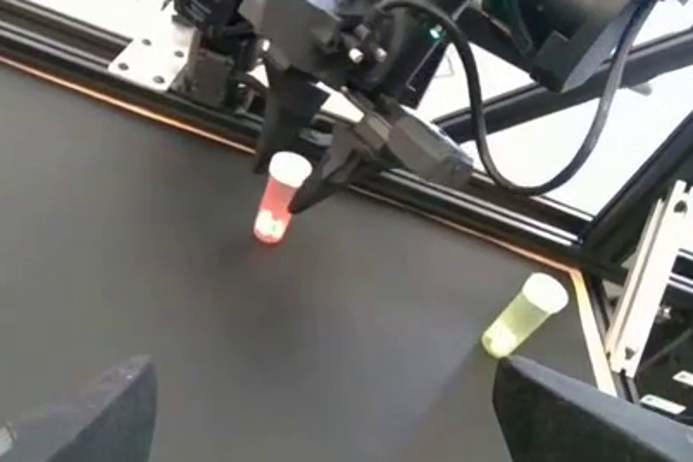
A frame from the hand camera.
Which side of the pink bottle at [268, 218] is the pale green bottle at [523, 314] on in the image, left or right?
Right.
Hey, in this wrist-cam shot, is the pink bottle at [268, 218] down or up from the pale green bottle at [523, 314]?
Up.
